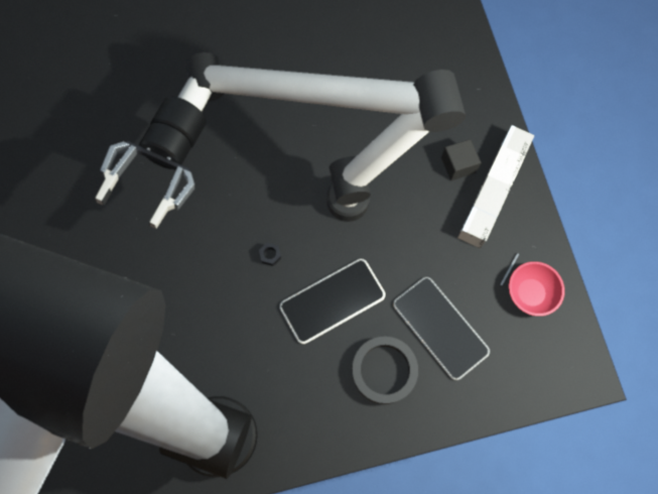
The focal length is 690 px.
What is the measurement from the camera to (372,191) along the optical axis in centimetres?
116.8

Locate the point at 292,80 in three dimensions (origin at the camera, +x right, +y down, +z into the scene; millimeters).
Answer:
(-52, -238, 984)

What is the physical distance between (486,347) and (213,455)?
453 millimetres

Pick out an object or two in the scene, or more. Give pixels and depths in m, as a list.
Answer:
- nut (267, 248): 1.128 m
- phone (332, 300): 1.106 m
- block (461, 159): 1.135 m
- box (496, 187): 1.122 m

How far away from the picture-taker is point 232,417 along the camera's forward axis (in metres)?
0.917

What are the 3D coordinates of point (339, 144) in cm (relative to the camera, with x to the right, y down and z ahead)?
(1.7, -17.7, 119.2)

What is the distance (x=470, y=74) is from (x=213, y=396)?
71.0 cm

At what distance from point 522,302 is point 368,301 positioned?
0.248 m

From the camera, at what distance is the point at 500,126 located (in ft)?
3.946

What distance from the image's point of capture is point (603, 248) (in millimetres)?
2103

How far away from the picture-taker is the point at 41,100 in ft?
3.984

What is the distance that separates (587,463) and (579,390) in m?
0.989

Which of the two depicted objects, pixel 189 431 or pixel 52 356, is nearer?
pixel 52 356

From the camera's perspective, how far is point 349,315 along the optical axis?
109.9 cm

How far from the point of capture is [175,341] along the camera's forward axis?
43.12 inches

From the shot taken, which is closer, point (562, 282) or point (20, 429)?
point (20, 429)

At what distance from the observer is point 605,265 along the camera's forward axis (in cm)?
208.8
